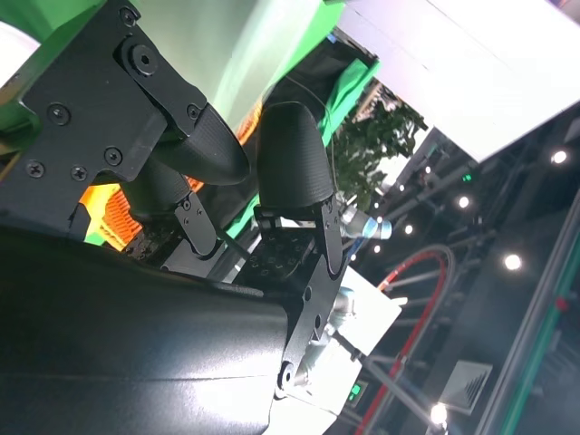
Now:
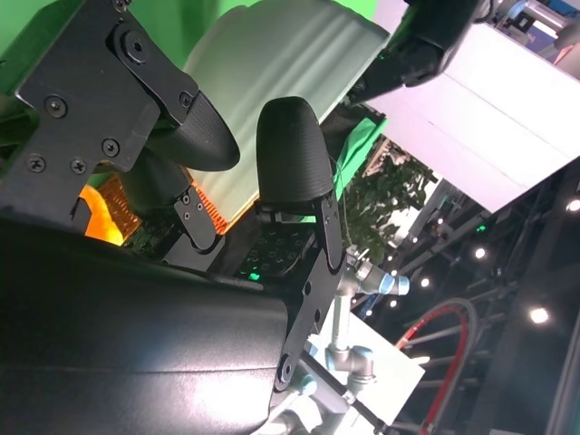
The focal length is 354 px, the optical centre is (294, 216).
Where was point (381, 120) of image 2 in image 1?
[374, 63]
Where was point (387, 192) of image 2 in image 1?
[377, 139]
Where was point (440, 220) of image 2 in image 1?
[428, 169]
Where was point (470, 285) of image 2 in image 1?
[452, 233]
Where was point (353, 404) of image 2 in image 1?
[333, 335]
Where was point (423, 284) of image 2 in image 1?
[407, 230]
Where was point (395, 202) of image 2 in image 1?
[384, 149]
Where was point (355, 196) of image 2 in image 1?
[345, 141]
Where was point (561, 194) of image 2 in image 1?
[548, 145]
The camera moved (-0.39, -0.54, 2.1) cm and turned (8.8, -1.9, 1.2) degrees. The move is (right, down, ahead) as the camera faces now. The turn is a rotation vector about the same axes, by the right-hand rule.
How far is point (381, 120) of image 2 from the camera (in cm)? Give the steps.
Match in image 1: (374, 63)
Lens distortion: small
Corrected for the turn = (374, 63) rotated by (-8.8, 1.9, -1.2) degrees = (379, 121)
Disparity in x = 379 − 381 = -2 px, too small to triangulate
Depth by eye ≈ 129.6 cm
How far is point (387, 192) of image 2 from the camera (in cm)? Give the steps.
Match in image 1: (377, 139)
Lens distortion: small
Corrected for the turn = (377, 139) rotated by (-8.8, 1.9, -1.2) degrees = (387, 192)
Disparity in x = 387 − 387 = 0 px, too small to triangulate
Depth by eye ≈ 433.3 cm
